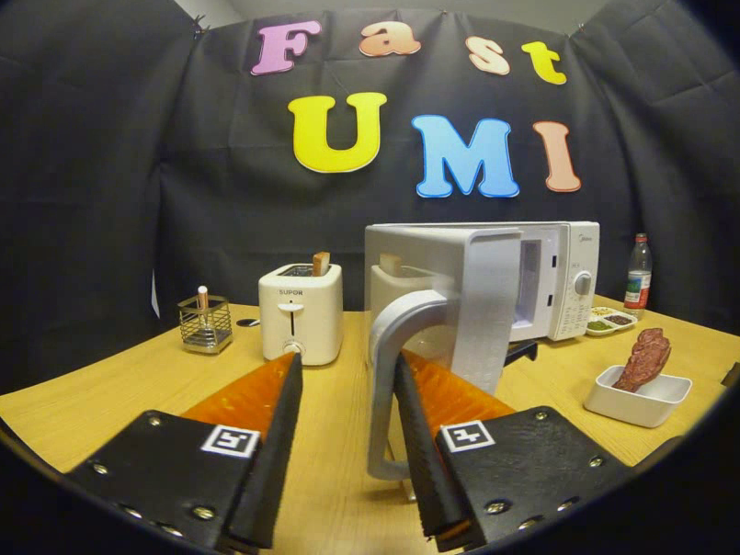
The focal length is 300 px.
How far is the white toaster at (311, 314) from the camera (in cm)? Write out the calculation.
Real size ≈ 12.3 cm
Edges: (260, 314), (341, 314)
Size in the image = 341 - 260 = 81 px
Distance from the camera = focal length · real size / size in the image = 300 · 12.3 / 81 = 45.6 cm
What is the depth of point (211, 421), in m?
0.074
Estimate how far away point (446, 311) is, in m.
0.128
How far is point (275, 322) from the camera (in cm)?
42.7
